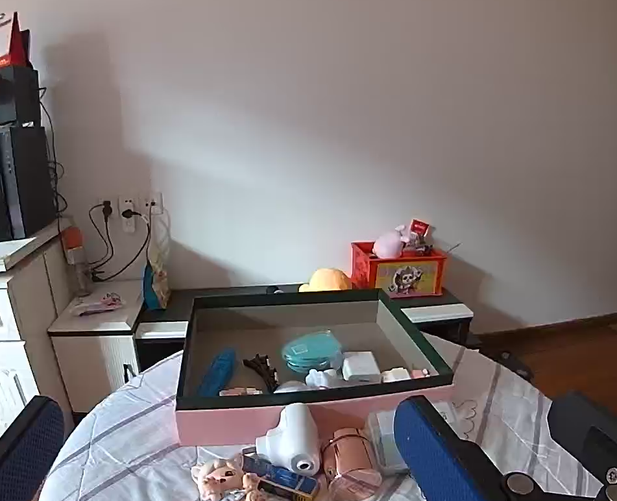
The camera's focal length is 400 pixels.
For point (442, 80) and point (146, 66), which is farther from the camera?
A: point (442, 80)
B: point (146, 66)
A
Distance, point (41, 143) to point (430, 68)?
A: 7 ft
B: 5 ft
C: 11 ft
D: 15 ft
B
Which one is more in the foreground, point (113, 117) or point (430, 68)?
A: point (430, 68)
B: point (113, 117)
B
